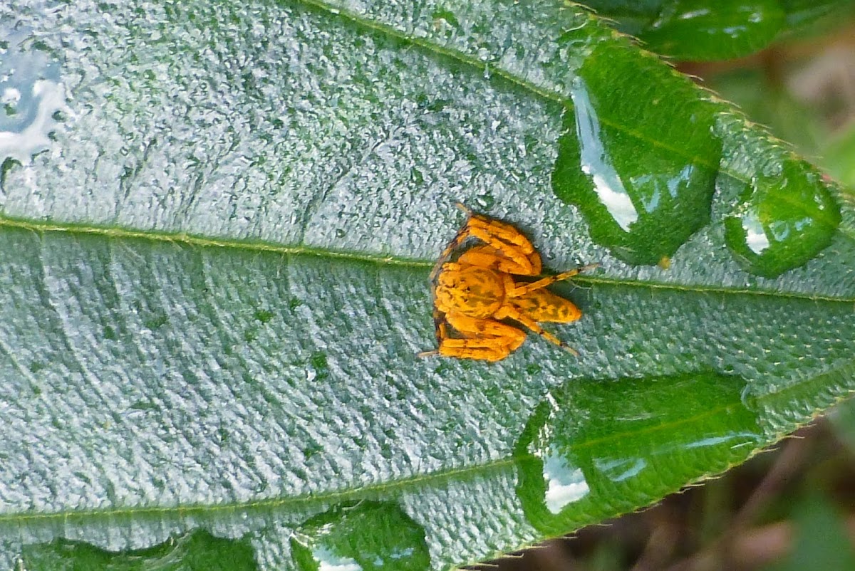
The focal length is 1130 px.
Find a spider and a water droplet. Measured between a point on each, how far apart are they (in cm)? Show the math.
Spider: pixel (494, 292), depth ~ 6.0 cm
Water droplet: pixel (628, 443), depth ~ 5.6 cm
Gap in the image plane ~ 1.0 cm
Depth gap = 6.0 - 5.6 = 0.4 cm
Straight-line distance = sqrt(gap in the image plane**2 + depth gap**2) = sqrt(1.0**2 + 0.4**2) = 1.1 cm
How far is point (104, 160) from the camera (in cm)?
5.5
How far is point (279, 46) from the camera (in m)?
0.055
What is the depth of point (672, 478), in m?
0.056
